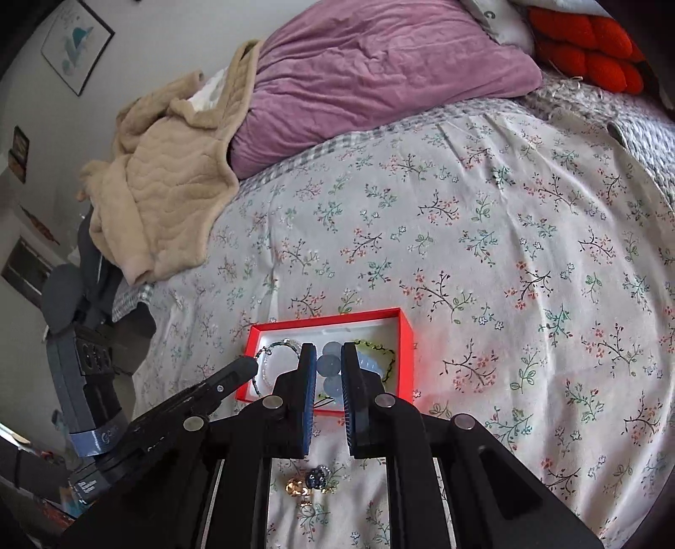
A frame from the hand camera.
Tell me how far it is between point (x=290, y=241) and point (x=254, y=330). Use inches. The distance is about 6.5 in.
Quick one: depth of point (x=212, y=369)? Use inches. 14.6 in or so.
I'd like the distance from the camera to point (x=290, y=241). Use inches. Roughly 16.0 in.
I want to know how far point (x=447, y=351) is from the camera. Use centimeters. Somewhere near 23.0 cm.
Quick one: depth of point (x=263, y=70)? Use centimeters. That's 51.7 cm.
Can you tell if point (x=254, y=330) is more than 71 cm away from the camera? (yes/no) no
